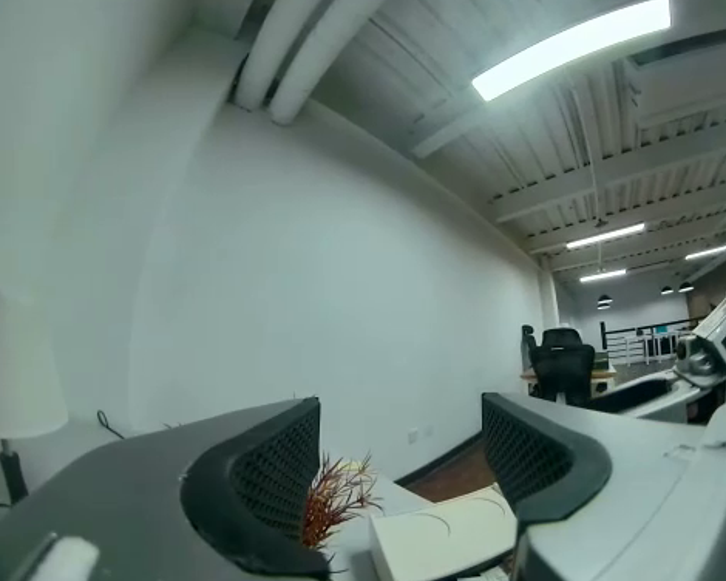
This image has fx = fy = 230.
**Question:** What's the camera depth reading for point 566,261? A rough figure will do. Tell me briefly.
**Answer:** From the lens, point 566,261 is about 11 ft away.

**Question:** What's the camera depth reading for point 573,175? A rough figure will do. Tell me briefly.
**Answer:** From the lens, point 573,175 is about 6 ft away.

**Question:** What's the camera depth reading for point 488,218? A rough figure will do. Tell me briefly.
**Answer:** From the lens, point 488,218 is about 8 ft away.

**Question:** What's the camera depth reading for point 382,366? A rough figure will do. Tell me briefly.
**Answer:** From the lens, point 382,366 is about 5 ft away.

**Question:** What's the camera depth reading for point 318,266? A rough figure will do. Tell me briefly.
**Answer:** From the lens, point 318,266 is about 4 ft away.

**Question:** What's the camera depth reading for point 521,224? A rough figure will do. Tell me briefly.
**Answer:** From the lens, point 521,224 is about 10 ft away.

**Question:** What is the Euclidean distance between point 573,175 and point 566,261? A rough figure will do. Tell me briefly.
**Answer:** A straight line from point 573,175 to point 566,261 would be 7 ft long.

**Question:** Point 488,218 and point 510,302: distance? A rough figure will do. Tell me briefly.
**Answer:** The vector from point 488,218 to point 510,302 has a length of 4 ft.

